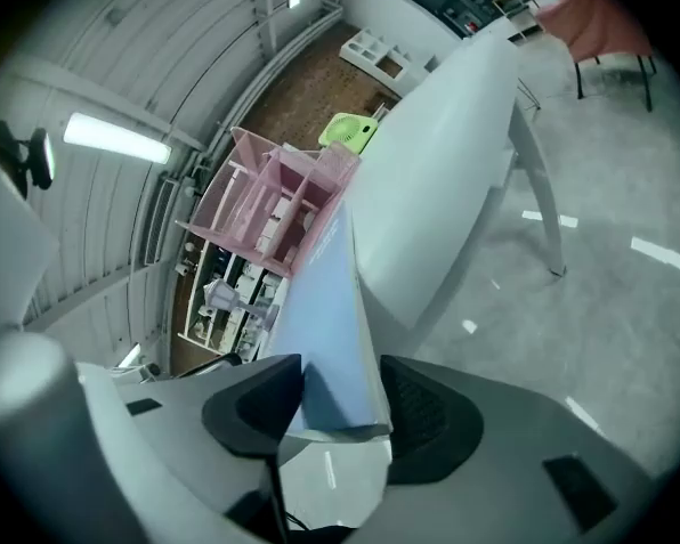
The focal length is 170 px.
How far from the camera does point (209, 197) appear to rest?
276mm

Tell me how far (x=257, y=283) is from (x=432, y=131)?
8.704 ft

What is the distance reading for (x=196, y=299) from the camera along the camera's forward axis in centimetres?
234.1

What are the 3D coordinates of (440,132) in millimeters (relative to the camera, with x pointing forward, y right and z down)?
(104, 82, -113)

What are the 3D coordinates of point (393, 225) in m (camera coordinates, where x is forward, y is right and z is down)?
(0.110, 0.036, -0.031)

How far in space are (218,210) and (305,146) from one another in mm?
2832

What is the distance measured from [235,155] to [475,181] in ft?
1.314

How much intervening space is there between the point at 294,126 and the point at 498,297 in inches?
130.45

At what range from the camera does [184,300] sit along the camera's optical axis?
275.8cm

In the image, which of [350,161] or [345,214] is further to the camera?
[350,161]

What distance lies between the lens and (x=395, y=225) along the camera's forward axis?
0.109m

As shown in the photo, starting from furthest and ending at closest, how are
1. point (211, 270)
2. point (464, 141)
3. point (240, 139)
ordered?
point (211, 270)
point (240, 139)
point (464, 141)

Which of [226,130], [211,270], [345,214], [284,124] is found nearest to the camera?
[345,214]

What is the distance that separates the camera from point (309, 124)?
227.0cm

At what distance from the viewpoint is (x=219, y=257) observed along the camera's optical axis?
2.188 metres

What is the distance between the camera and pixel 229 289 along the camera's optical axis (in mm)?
365

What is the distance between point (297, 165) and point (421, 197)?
320 mm

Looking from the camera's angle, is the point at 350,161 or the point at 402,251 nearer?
the point at 402,251

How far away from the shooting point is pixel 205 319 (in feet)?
7.889

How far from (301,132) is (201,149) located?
157.3cm

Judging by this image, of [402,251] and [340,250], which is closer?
[402,251]

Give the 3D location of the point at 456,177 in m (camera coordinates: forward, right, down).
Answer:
(0.096, 0.081, -0.065)

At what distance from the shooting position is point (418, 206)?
4.05 inches
